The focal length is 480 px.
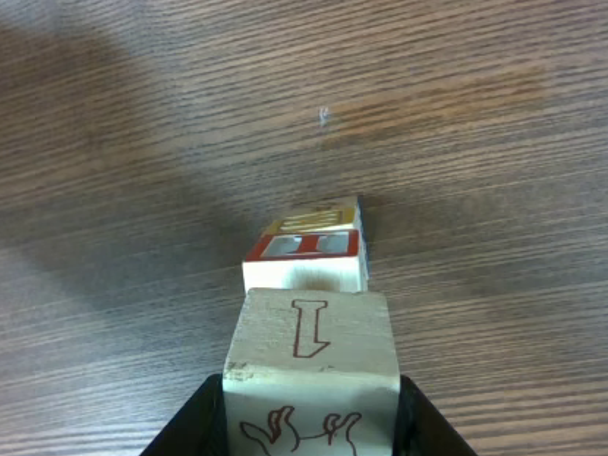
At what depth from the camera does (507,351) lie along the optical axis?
21.0 cm

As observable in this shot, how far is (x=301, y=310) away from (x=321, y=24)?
136mm

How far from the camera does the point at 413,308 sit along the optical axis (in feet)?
0.692

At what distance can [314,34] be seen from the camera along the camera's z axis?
0.626ft

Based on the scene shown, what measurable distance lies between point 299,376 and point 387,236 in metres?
0.133

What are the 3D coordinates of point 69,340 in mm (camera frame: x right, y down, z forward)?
(-116, 56, 237)

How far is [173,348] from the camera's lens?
230 millimetres

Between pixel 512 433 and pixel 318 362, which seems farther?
pixel 512 433

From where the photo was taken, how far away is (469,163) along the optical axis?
0.194 m

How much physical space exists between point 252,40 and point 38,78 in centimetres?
9.7

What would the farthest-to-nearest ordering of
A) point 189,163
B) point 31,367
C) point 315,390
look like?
1. point 31,367
2. point 189,163
3. point 315,390

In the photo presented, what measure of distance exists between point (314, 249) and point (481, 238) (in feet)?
0.353

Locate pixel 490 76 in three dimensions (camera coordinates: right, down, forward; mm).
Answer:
(74, -60, 186)

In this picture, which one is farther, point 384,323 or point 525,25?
point 525,25

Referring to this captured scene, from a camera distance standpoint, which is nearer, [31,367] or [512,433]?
[512,433]

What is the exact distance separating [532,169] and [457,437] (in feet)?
0.504

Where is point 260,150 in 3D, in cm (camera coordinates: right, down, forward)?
(-1.9, -3.3, 20.4)

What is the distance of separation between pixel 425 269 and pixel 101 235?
148 millimetres

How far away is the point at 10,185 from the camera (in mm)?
222

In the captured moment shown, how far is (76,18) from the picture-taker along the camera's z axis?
20.1 centimetres

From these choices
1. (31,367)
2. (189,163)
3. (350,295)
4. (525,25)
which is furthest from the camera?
(31,367)

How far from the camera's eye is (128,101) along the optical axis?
206mm

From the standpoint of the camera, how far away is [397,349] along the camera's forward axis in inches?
8.51
